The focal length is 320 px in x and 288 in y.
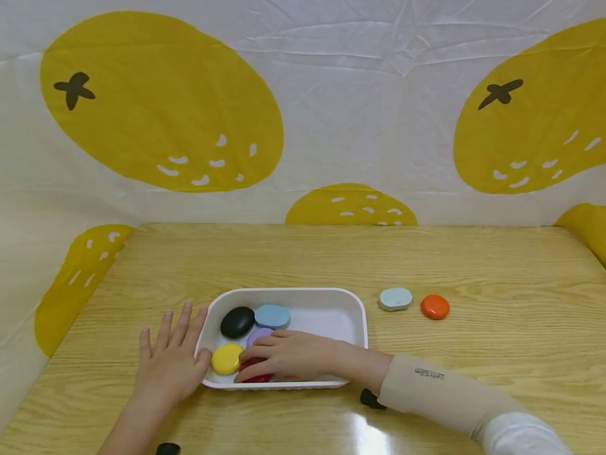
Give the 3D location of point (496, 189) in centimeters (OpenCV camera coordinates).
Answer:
(39.3, -8.5, 60.0)

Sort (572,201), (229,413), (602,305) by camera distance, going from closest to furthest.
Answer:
(229,413)
(602,305)
(572,201)

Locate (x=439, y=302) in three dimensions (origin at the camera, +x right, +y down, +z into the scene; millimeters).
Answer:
(244, 150, 543)

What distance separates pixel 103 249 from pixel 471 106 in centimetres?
68.9

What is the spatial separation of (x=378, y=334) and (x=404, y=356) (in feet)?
0.463

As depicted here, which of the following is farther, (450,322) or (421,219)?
(421,219)

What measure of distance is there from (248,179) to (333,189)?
6.52 inches

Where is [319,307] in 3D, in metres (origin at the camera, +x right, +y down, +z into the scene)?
(0.029, 0.155, 0.555)

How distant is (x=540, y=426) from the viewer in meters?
0.272

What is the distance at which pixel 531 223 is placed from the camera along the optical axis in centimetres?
68.0

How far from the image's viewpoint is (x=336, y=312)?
55.3 cm

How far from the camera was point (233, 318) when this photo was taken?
1.799 feet

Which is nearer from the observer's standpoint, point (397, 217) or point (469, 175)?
point (469, 175)

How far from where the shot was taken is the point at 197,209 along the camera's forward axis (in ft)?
2.349

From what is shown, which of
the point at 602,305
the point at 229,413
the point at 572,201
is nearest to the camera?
the point at 229,413

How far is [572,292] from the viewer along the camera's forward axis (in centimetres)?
55.6

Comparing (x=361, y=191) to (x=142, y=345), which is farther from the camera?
(x=361, y=191)

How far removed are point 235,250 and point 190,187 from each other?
16.3 cm

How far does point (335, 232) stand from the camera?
71.4 centimetres

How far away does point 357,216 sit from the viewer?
2.279 feet

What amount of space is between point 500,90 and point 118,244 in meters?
0.749

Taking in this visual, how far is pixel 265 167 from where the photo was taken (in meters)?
0.612

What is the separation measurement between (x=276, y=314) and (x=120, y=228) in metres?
0.401
